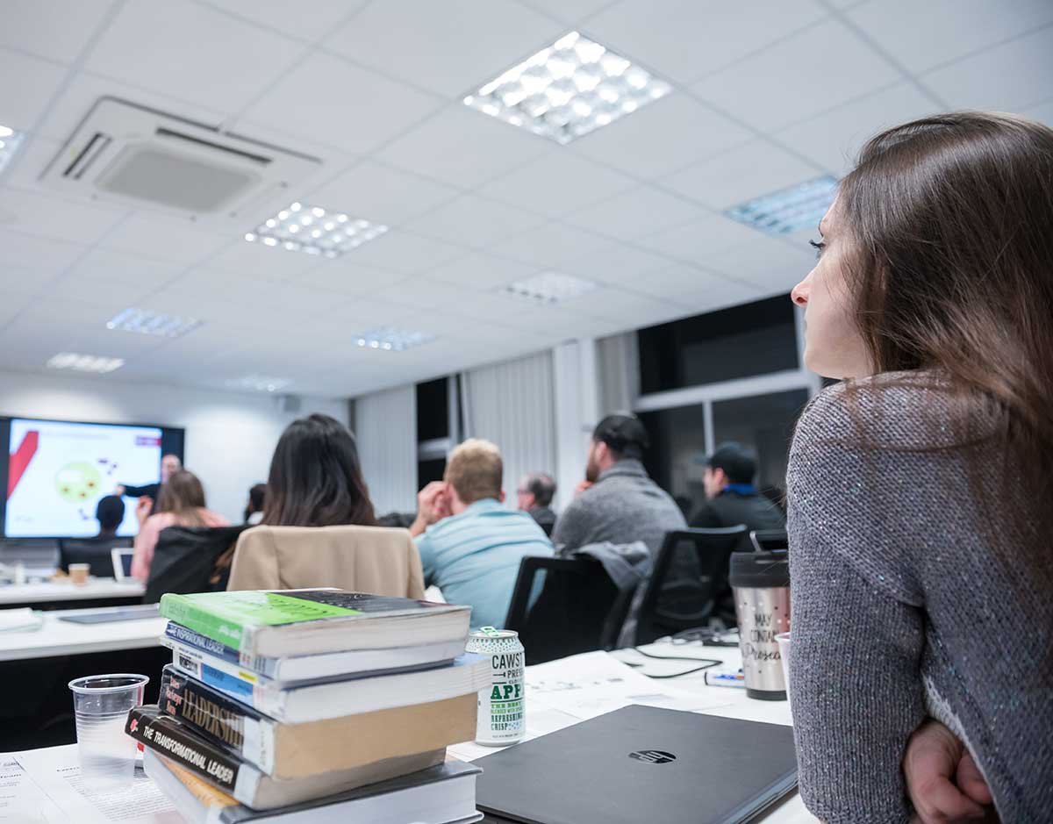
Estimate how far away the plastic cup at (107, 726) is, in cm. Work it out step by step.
Edges: (112, 674), (112, 780)
Physical size ≈ 11.6 cm
Size in the image = 780 - 674 = 106 px
Focal length ≈ 810 px
Distance = focal length × physical size / size in the image = 810 × 11.6 / 106 = 88.6 cm
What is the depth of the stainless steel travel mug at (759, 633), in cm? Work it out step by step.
Edges: (758, 548), (764, 700)
Physical size ≈ 23.2 cm
Size in the image = √((764 - 758)² + (700 - 548)²) = 152 px
Distance = focal length × physical size / size in the image = 810 × 23.2 / 152 = 123.6 cm
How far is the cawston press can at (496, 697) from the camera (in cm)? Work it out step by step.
Edges: (493, 627), (499, 746)
Physical size ≈ 14.4 cm
Size in the image = √((499 - 493)² + (746 - 627)²) = 119 px
Distance = focal length × physical size / size in the image = 810 × 14.4 / 119 = 98.0 cm
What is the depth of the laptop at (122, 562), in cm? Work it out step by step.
Edges: (122, 547), (122, 581)
Physical size ≈ 18.1 cm
Size in the image = 581 - 547 = 34 px
Distance = focal length × physical size / size in the image = 810 × 18.1 / 34 = 431.2 cm
